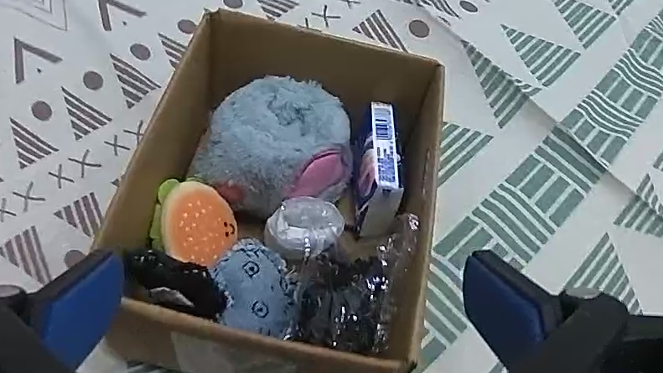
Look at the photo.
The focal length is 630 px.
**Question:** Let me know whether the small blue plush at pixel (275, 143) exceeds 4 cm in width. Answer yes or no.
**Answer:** Yes.

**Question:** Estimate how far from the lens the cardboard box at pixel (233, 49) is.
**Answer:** Somewhere near 40 cm.

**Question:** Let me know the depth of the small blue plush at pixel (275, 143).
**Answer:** It's about 35 cm away.

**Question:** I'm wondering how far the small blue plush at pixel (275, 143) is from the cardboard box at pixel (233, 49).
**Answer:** Looks like 8 cm.

